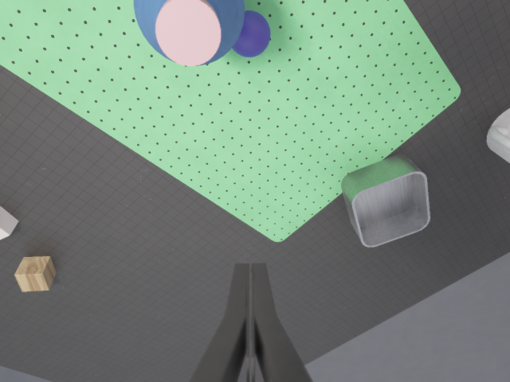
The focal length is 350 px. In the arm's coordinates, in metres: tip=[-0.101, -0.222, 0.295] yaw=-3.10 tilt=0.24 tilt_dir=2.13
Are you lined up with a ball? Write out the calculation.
Ball: pixel (253, 35)
Spot straight below the gripper: (213, 48)
Gap right in the image ≈ 0.036 m
Gap up in the image ≈ 0.022 m
Image right, in the arm's axes = (cos(yaw), sin(yaw)) = (cos(-3.10), sin(-3.10)) = (-0.999, -0.042)
Image up, in the arm's axes = (-sin(yaw), cos(yaw)) = (0.042, -0.999)
Move = gap right × image right + gap up × image up = 0.036 × (-0.999, -0.042) + 0.022 × (0.042, -0.999) = (-0.035, -0.023) m
Goal = tip + move = (-0.101, -0.222) + (-0.035, -0.023) = (-0.136, -0.245) m
Length of the move = √((-0.035)² + (-0.023)²) = 0.042 m
Lined up (within 0.02 m)? 0.042 ≥ 0.02, so no
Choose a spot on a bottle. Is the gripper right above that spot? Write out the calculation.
Bottle: pixel (190, 28)
Spot straight below the gripper: (213, 48)
Gap right in the image ≈ -0.015 m
Gap up in the image ≈ 0.062 m
Image right, in the arm's axes = (cos(yaw), sin(yaw)) = (cos(-3.10), sin(-3.10)) = (-0.999, -0.042)
Image up, in the arm's axes = (-sin(yaw), cos(yaw)) = (0.042, -0.999)
Move = gap right × image right + gap up × image up = -0.015 × (-0.999, -0.042) + 0.062 × (0.042, -0.999) = (0.018, -0.061) m
Goal = tip + move = (-0.101, -0.222) + (0.018, -0.061) = (-0.083, -0.283) m
Length of the move = √(0.018² + (-0.061)²) = 0.064 m
Lined up (within 0.02 m)? 0.064 ≥ 0.02, so no
